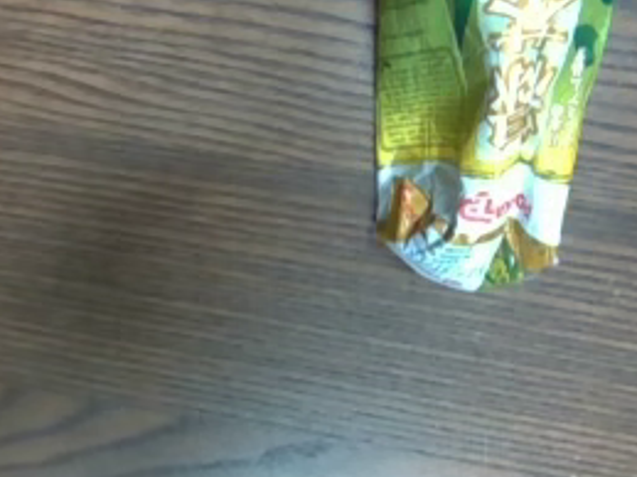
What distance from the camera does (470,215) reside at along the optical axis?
22.3 cm

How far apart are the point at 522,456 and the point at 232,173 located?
136 millimetres

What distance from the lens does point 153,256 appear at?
0.870ft

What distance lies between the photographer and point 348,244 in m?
0.264

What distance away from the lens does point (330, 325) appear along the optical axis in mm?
268

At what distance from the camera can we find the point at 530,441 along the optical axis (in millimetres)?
274

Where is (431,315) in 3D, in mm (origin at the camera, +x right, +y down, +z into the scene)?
(36, 26, 268)

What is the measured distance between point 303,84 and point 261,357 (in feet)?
0.297

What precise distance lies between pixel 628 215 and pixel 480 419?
0.079 m

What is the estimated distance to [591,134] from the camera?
0.258m

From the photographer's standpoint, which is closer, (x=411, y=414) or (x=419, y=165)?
(x=419, y=165)

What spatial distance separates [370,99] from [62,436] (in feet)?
0.518

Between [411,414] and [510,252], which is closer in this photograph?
[510,252]

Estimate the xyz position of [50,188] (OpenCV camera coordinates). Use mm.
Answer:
(-90, -17, 261)

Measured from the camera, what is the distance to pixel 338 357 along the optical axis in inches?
10.63

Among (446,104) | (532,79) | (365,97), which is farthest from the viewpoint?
(365,97)

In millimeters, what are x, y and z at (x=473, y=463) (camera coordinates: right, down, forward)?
(52, 77, 276)

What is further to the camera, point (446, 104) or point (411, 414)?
point (411, 414)

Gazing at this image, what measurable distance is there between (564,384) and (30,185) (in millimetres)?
189

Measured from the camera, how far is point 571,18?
0.673 feet

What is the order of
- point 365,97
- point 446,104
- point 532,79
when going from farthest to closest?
point 365,97
point 446,104
point 532,79

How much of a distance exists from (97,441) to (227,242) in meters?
0.088

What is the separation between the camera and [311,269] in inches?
10.46
